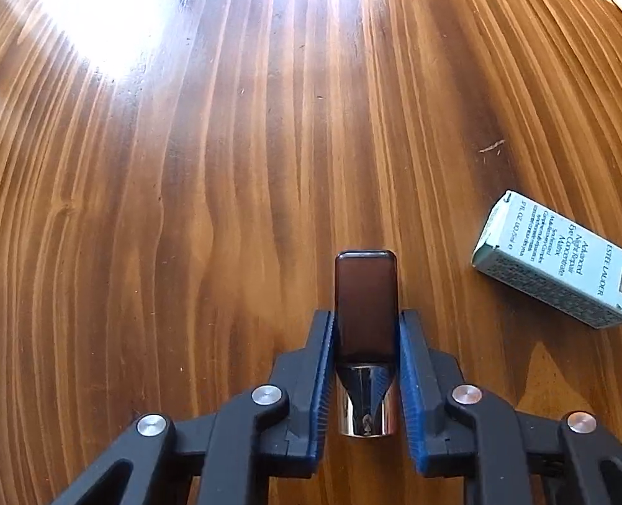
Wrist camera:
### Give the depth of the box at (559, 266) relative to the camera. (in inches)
about 4.1 inches

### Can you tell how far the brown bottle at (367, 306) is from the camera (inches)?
about 4.4 inches

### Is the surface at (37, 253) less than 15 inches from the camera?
yes

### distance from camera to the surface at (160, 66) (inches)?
about 7.1 inches

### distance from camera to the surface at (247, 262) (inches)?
about 5.6 inches

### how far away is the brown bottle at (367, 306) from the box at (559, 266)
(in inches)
about 2.5 inches

